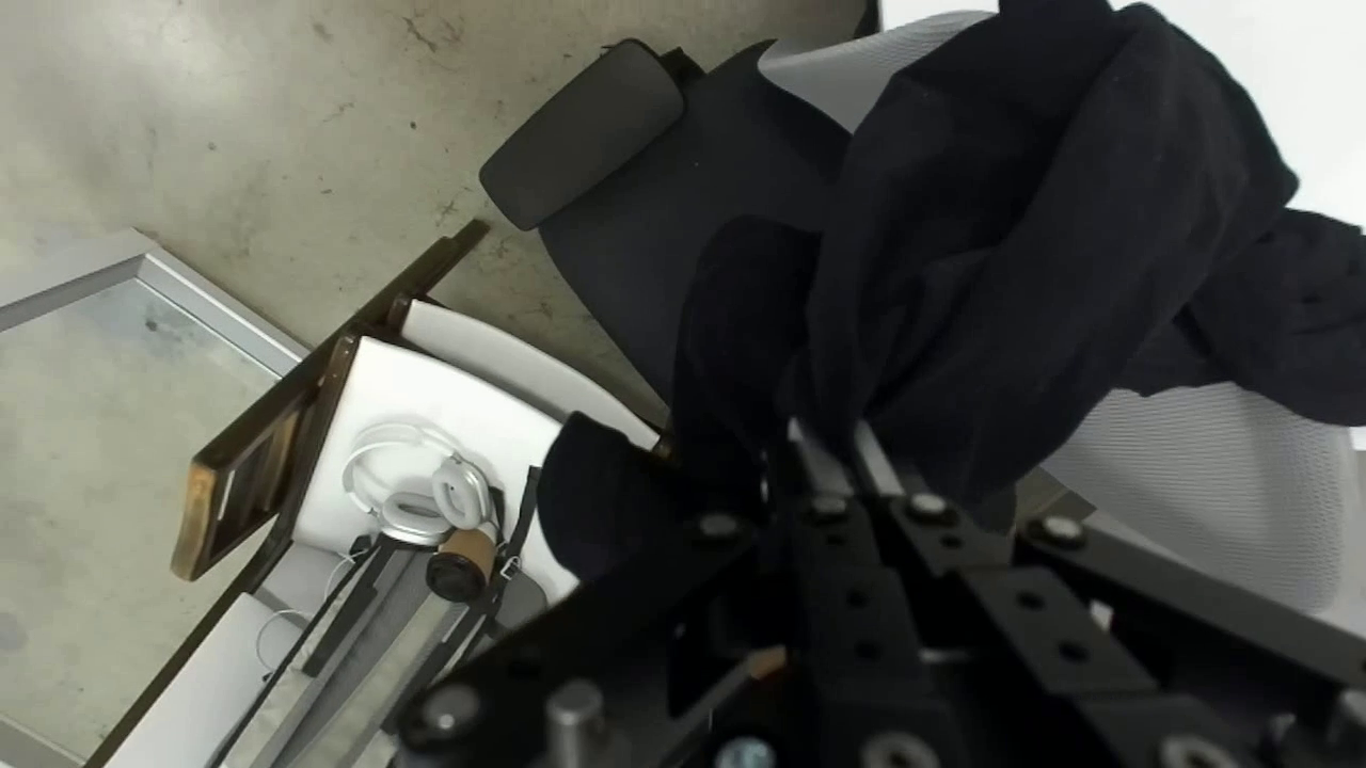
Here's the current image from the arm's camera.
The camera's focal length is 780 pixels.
approx. length of the black armrest = 22.6 centimeters
estimated width of the black armrest = 9.3 centimeters
the black armrest distance from lens = 79.3 centimeters
